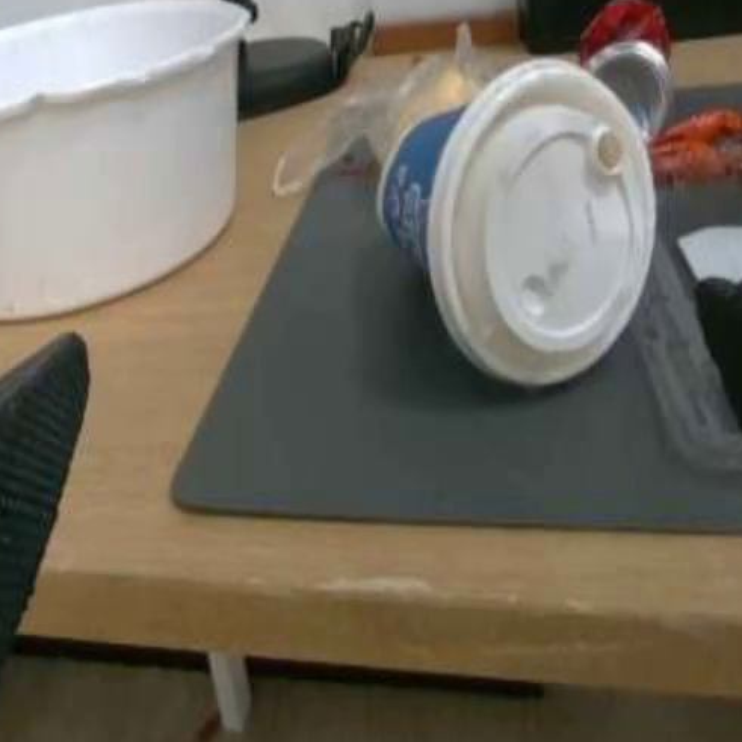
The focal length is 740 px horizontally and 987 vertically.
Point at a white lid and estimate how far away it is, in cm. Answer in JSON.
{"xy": [540, 219], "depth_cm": 25.7}
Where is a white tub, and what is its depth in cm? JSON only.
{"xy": [56, 151], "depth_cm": 35.0}
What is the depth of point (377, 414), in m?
0.285
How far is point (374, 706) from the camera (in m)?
1.122
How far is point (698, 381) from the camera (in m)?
0.262
